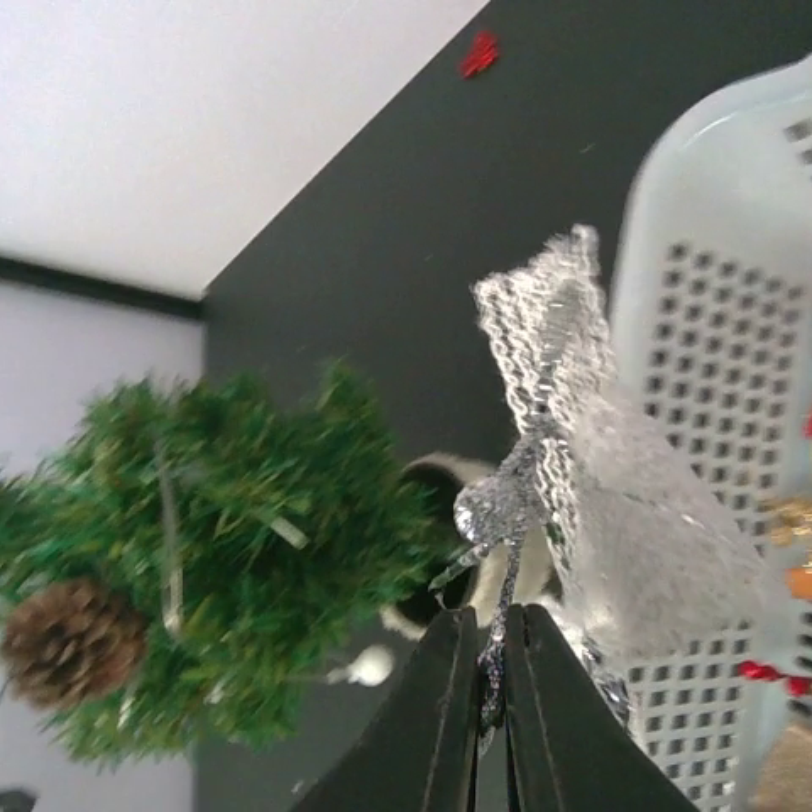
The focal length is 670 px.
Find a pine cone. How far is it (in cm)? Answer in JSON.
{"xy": [71, 647], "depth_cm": 21.7}
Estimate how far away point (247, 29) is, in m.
0.536
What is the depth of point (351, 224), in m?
0.633
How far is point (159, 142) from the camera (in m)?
0.649
